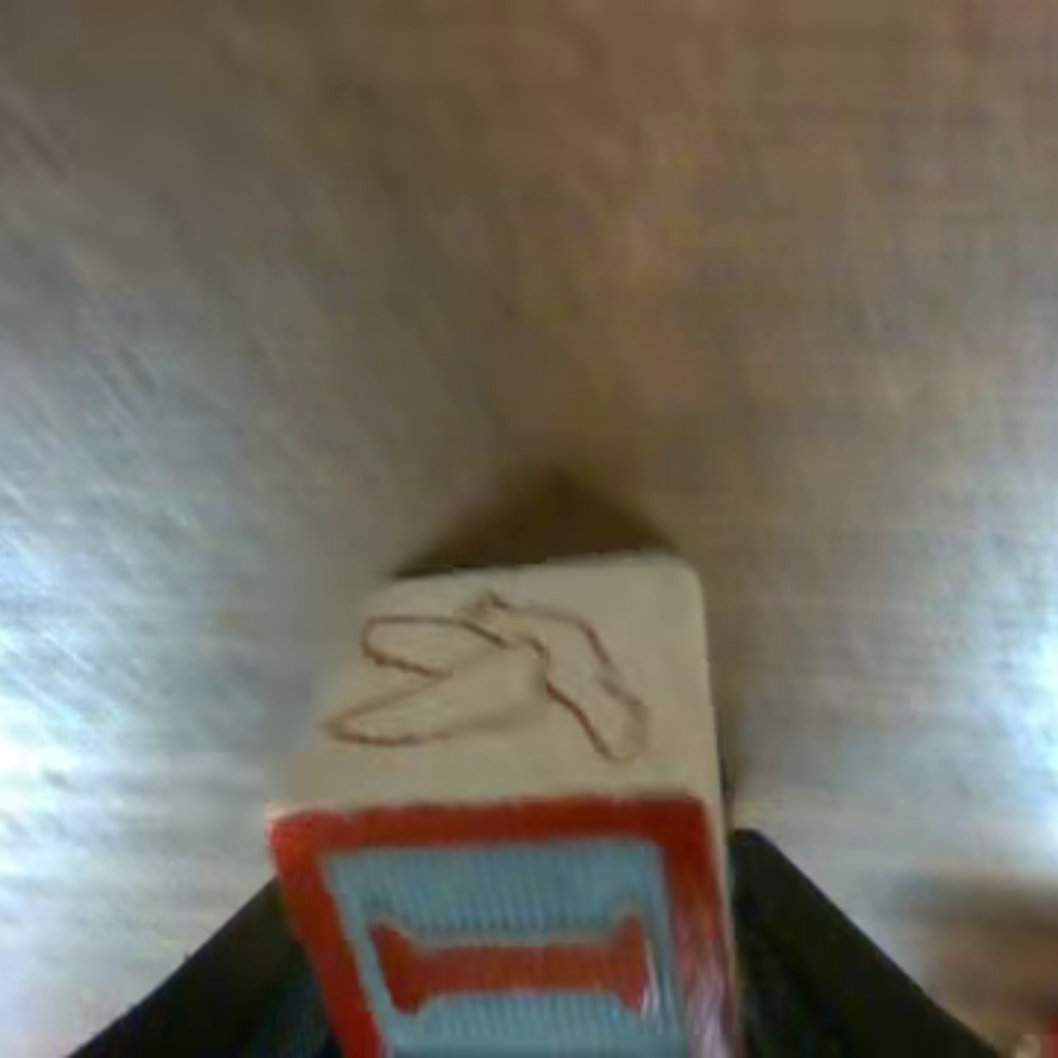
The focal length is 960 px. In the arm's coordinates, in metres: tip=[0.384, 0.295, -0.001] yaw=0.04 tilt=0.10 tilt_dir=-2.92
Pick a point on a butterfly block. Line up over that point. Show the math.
Butterfly block: pixel (498, 812)
Going straight down, the gripper lands at: (543, 822)
Gap right in the picture ≈ 0.000 m
Gap up in the picture ≈ 0.029 m
Picture right, in the arm's axes = (cos(yaw), sin(yaw)) = (cos(0.04), sin(0.04)) = (0.999, 0.040)
Picture up, in the arm's axes = (-sin(yaw), cos(yaw)) = (-0.040, 0.999)
Move = gap right * picture right + gap up * picture up = 0.000 * (0.999, 0.040) + 0.029 * (-0.040, 0.999) = (-0.001, 0.029) m
Goal = tip + move = (0.384, 0.295) + (-0.001, 0.029) = (0.383, 0.324) m
Length of the move = sqrt((-0.001)^2 + 0.029^2) = 0.029 m
Already lined up (within 0.02 m)? 0.029 >= 0.02, so no
